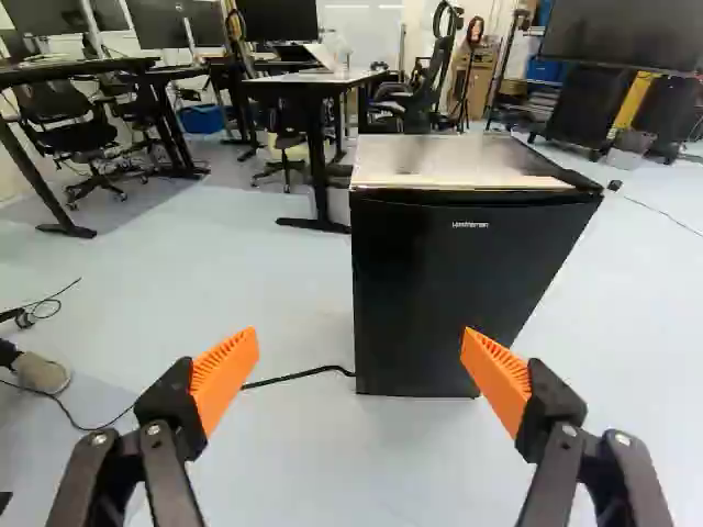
<question>Where along the depth axis is the floor at <280, 290>, counting from the camera?</question>
<answer>134.6 cm</answer>
<question>Where along the depth axis is the surface at <302, 191>, counting from the camera?</question>
<answer>239.3 cm</answer>
<question>Where along the depth axis is the surface at <503, 390>, counting from the camera?</question>
<answer>13.1 cm</answer>
